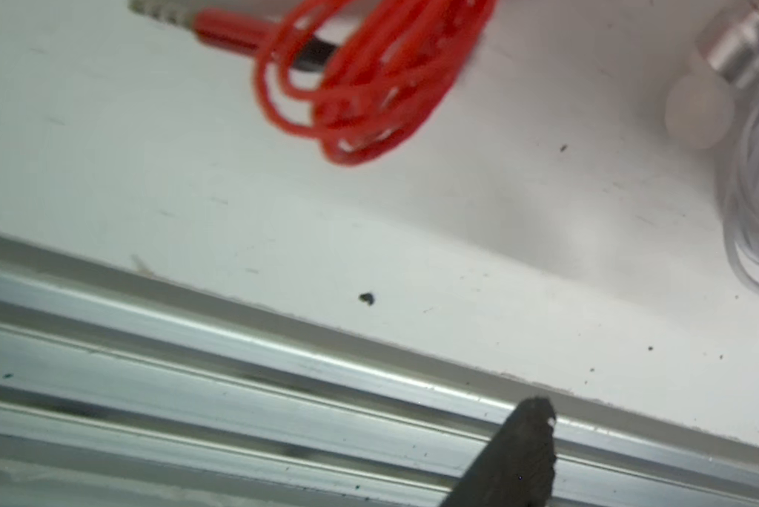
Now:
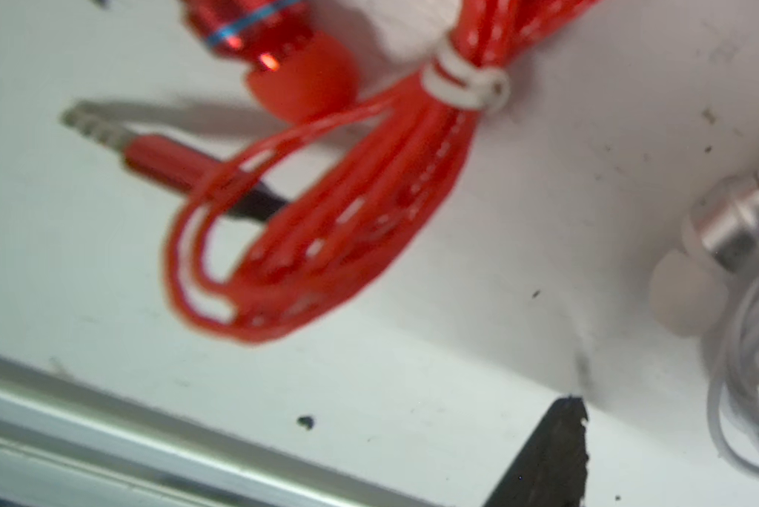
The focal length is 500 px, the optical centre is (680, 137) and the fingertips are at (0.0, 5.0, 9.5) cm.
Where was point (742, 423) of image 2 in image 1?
[757, 255]
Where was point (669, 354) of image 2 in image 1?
[687, 196]
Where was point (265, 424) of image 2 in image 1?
[331, 305]
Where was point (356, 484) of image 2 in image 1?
[416, 358]
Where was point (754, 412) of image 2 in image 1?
out of view
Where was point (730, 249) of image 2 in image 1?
[734, 65]
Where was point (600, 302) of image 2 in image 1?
[622, 149]
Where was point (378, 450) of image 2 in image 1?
[433, 321]
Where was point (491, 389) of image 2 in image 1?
[530, 250]
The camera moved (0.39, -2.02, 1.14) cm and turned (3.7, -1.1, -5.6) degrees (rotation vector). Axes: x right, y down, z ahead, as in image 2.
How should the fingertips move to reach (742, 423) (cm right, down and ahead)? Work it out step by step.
Match in image 1: (757, 255)
Lens distortion: small
Without the rotation = (757, 255) rotated by (-3.7, 1.1, 5.6) degrees = (755, 298)
Parallax in y = 298 − 423 = -125 px
Pixels from centre = 298 − 137 = 161 px
Depth = (focal length × move down − pixels from centre × move ahead) ÷ parallax = (500 × (-2.02) − 161 × 1.14) ÷ (-125) = (-1010 − 183.54) ÷ (-125) = -1193.54 ÷ (-125) = 9.5 cm
Right of the camera ≈ 1.2 cm
Down from the camera ≈ 5.1 cm
Offset = (right, down, depth) − fingertips = (1.2, 5.1, 9.5) − (0.0, 5.0, 9.5) = (1.2, 0.1, 0.0) cm
Between the fingers? yes
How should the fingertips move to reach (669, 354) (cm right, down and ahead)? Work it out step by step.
Match in image 1: (687, 196)
Lens distortion: small
Without the rotation = (687, 196) rotated by (-3.7, 1.1, 5.6) degrees = (689, 230)
Parallax in y = 230 − 354 = -124 px
Pixels from centre = 230 − 137 = 93 px
Depth = (focal length × move down − pixels from centre × move ahead) ÷ parallax = (500 × (-2.02) − 93 × 1.14) ÷ (-124) = (-1010 − 106.02) ÷ (-124) = -1116.02 ÷ (-124) = 9.0 cm
Right of the camera ≈ -0.2 cm
Down from the camera ≈ 3.7 cm
Offset = (right, down, depth) − fingertips = (-0.2, 3.7, 9.0) − (0.0, 5.0, 9.5) = (-0.2, -1.3, -0.5) cm
Between the fingers? maybe
